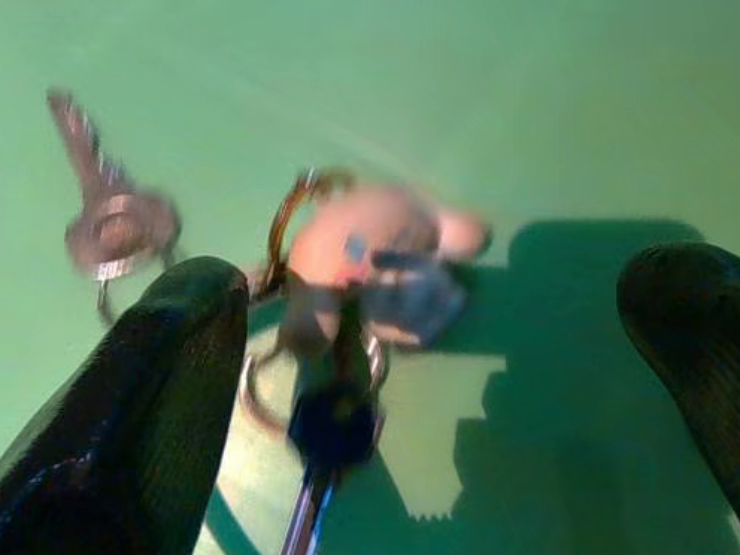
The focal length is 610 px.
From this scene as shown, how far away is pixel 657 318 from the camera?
93 millimetres

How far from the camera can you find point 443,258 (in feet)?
0.461

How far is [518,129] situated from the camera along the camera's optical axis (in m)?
0.149

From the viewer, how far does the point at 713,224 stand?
0.468 feet

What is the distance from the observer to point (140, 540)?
6.8cm

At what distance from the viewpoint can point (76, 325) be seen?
0.470 ft

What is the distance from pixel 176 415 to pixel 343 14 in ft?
0.402

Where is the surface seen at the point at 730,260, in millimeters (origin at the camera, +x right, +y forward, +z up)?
(53, 86, 2)

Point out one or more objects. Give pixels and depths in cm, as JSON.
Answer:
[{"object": "pinkish fob", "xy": [360, 240], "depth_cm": 13.5}, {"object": "silver key", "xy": [106, 211], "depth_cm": 14.8}]

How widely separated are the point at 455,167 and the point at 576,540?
88 millimetres

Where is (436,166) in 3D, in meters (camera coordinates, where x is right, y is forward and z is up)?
(0.016, 0.147, 0.027)

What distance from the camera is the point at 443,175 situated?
0.146m

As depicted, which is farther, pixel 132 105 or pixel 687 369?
pixel 132 105

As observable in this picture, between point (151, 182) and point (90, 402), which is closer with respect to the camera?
point (90, 402)

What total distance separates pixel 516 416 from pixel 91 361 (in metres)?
0.092

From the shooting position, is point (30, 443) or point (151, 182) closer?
point (30, 443)

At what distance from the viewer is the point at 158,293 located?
87 mm

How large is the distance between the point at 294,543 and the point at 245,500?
0.046 feet
